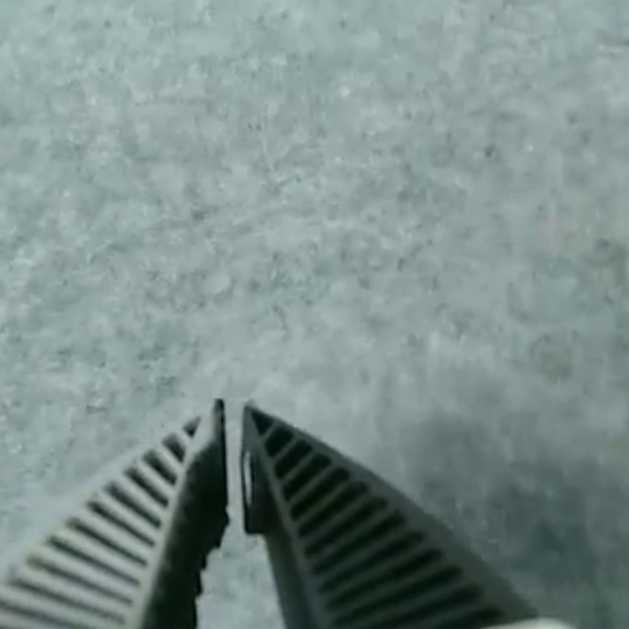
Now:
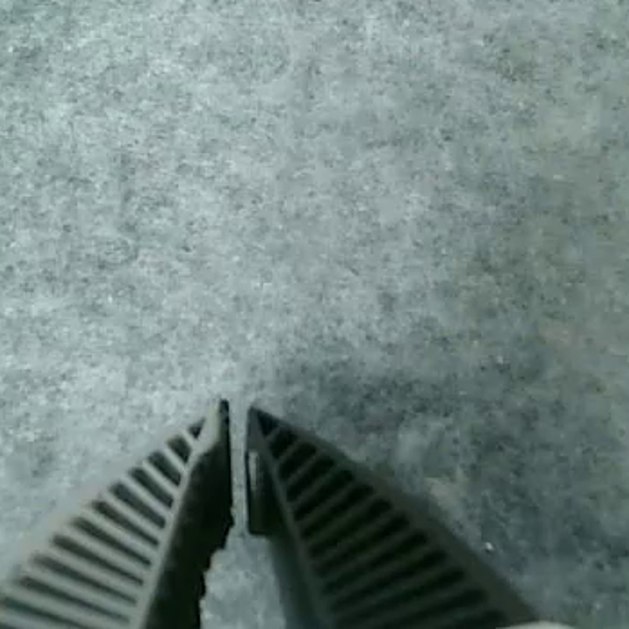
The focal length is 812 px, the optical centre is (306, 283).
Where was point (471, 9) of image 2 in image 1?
[516, 324]
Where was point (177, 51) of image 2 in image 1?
[286, 370]
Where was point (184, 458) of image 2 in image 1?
on the gripper
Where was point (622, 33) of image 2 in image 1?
out of view
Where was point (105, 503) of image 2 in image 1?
on the gripper
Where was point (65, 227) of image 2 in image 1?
hidden
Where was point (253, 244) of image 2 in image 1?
hidden
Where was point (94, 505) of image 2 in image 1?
on the gripper
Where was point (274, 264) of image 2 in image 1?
hidden
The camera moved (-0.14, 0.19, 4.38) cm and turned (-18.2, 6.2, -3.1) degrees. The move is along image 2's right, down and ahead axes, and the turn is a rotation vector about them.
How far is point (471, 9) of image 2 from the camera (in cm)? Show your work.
Same point in image 1: (516, 324)
Lens distortion: small
With the camera's turn undone = (516, 324) rotated by (18.2, -6.2, 3.1) degrees = (434, 72)
Parallax in y = 72 − 9 = 63 px
Pixels from centre = 72 − 283 = -211 px
Depth = (focal length × move down − pixels from centre × move ahead) / parallax = (812 × 0.19 − (-211) × 4.38) / 63 = (154.28 − (-924.18)) / 63 = 1078.46 / 63 = 17.1 cm
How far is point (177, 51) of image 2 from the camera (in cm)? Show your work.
Same point in image 1: (286, 370)
Lens distortion: small
With the camera's turn undone = (286, 370) rotated by (18.2, -6.2, 3.1) degrees = (198, 105)
Parallax in y = 105 − 51 = 54 px
Pixels from centre = 105 − 283 = -178 px
Depth = (focal length × move down − pixels from centre × move ahead) / parallax = (812 × 0.19 − (-178) × 4.38) / 54 = (154.28 − (-779.64)) / 54 = 933.92 / 54 = 17.3 cm
